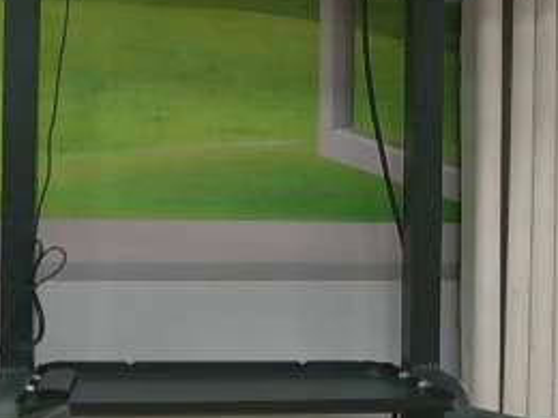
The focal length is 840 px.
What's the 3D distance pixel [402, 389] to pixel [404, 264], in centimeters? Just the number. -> 18.6
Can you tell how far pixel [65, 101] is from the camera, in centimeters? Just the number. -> 112.1
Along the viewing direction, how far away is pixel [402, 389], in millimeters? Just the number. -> 979
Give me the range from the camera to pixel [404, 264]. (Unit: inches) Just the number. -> 43.4
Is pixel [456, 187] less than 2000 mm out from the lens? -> Yep
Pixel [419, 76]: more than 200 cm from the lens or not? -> Nope
